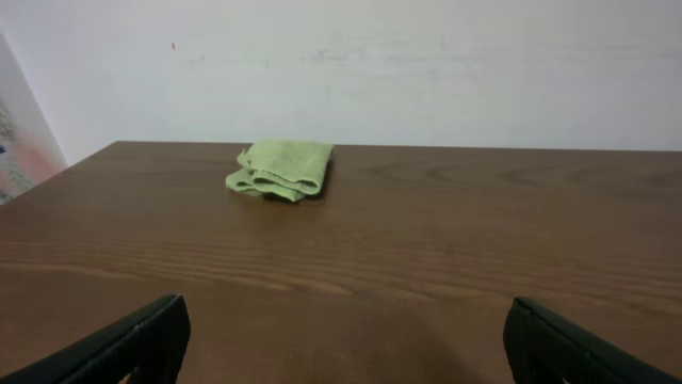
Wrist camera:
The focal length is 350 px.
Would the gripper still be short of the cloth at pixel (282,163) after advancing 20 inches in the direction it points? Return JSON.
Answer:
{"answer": false}
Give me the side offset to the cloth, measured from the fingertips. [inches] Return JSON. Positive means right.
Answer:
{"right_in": -3.3}
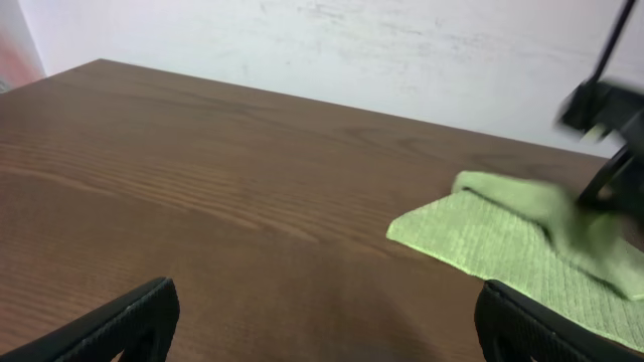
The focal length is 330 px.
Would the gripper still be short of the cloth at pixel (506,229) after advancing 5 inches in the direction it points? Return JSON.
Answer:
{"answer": true}
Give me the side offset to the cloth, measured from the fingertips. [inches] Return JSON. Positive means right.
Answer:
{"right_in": 8.5}
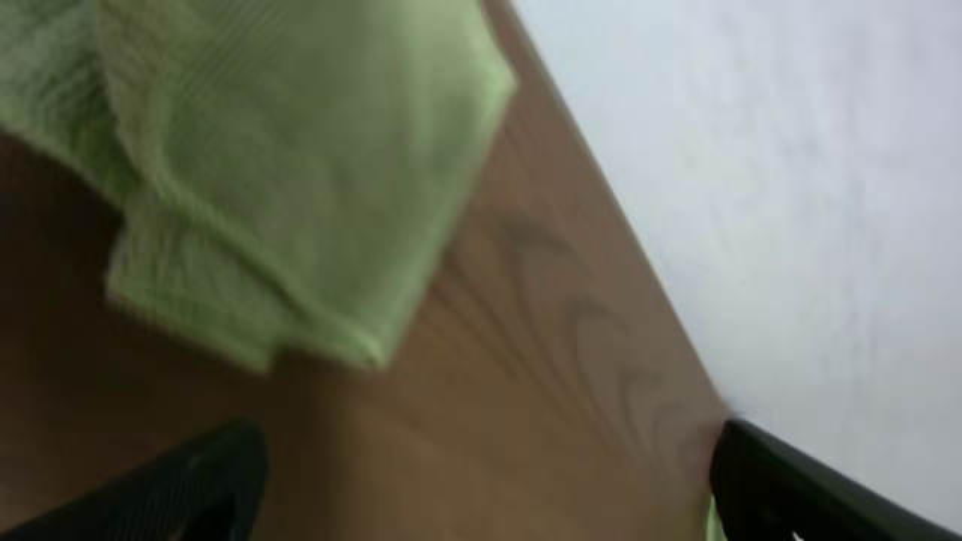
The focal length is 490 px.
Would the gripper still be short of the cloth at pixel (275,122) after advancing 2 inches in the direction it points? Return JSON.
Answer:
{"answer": true}
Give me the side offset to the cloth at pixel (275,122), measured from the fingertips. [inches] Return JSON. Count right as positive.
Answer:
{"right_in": -2.8}
